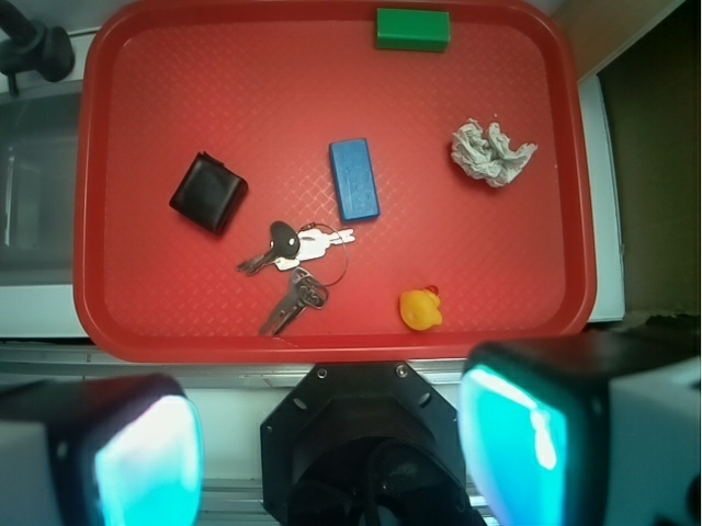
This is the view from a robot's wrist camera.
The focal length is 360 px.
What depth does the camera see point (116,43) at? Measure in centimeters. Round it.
Approximately 29 cm.
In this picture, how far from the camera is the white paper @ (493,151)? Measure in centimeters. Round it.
Its depth is about 27 cm.
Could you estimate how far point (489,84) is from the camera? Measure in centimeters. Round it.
Its depth is about 30 cm.
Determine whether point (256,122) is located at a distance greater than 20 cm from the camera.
yes
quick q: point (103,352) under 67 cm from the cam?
yes
